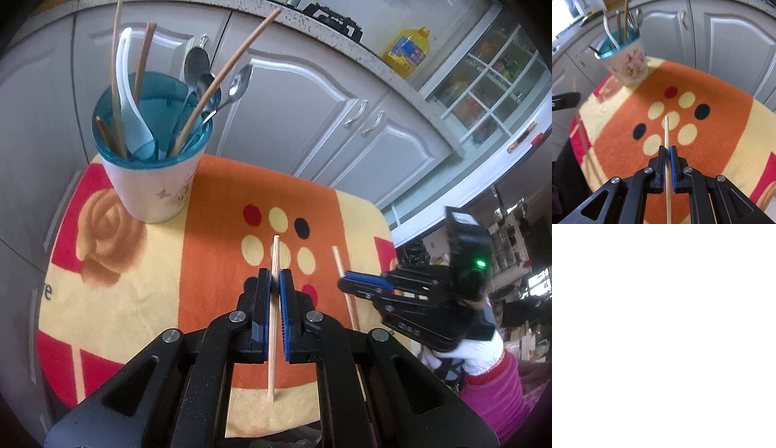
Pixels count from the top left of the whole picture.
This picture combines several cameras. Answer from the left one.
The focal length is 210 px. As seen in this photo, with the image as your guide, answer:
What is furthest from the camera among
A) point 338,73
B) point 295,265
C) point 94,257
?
point 338,73

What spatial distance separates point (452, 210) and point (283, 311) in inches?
7.40

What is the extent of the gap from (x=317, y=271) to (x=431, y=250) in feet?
6.251

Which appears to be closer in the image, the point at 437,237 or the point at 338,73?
the point at 338,73

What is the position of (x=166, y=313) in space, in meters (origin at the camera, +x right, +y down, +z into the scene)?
(-0.115, 0.095, 0.195)

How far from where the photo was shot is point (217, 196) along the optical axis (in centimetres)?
29.3

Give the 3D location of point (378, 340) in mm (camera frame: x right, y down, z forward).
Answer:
(38, 41, 62)

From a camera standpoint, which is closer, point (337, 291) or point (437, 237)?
point (337, 291)

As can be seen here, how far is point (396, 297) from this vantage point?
171mm

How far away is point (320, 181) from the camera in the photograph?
0.789 m

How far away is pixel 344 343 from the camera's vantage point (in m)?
0.063

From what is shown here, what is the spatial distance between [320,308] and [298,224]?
13.1 cm

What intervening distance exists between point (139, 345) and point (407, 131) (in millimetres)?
826

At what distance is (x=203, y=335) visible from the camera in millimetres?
70

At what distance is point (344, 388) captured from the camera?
0.146ft

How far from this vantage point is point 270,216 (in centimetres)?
31.3

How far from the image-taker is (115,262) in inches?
7.54

